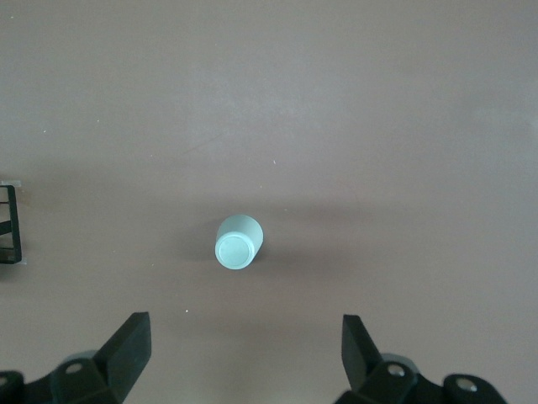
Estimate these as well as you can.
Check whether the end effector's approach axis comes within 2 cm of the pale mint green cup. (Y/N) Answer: N
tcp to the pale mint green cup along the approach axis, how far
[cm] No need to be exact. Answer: 29
